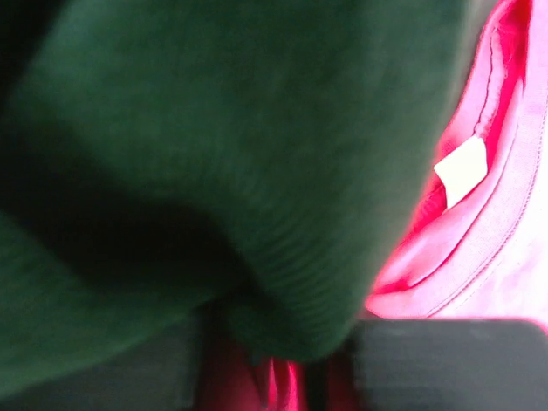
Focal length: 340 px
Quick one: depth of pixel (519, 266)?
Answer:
Around 17.2 cm.
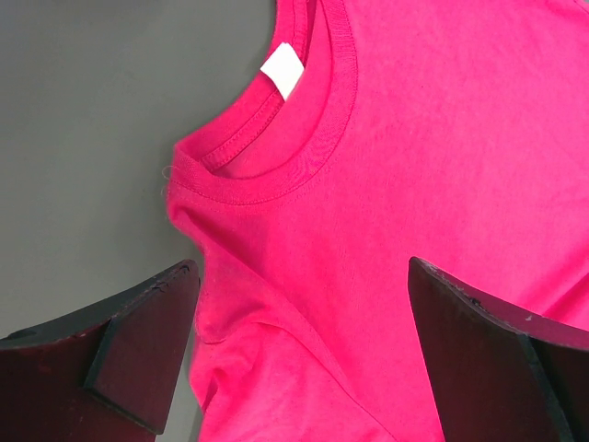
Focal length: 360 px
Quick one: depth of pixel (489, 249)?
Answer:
Around 28.7 cm.
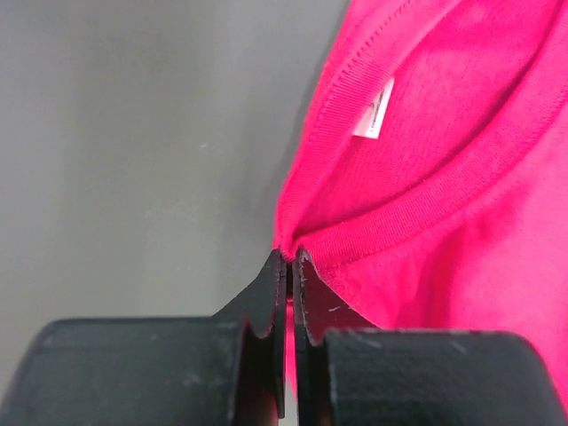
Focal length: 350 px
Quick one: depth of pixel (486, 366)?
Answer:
Around 3.1 cm.
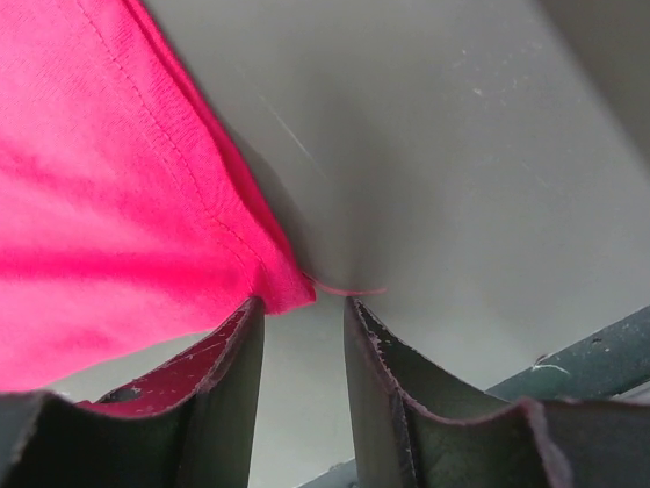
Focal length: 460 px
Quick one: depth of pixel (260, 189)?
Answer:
Around 14.3 cm.
